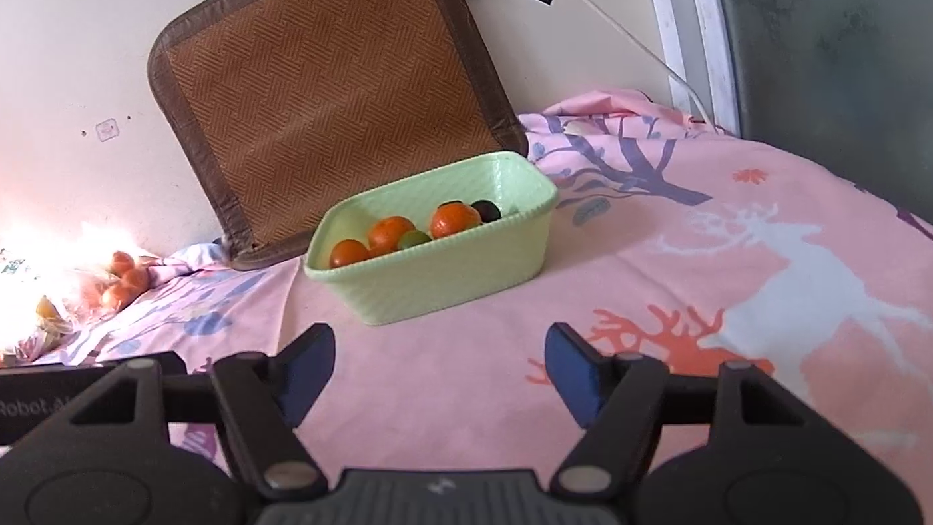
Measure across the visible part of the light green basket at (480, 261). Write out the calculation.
Actual size ≈ 15.6 cm
Edges: (311, 277), (555, 203)
Apparent size = sqrt((555 - 311)^2 + (277 - 203)^2) = 255 px
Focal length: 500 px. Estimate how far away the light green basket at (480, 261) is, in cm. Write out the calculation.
Distance from the camera = focal length * actual size / apparent size = 500 * 15.6 / 255 = 30.6 cm
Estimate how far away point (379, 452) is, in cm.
22.1
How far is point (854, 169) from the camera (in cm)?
38.4
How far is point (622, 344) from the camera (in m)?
0.240
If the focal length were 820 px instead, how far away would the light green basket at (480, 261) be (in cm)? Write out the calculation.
Distance from the camera = focal length * actual size / apparent size = 820 * 15.6 / 255 = 50.2 cm
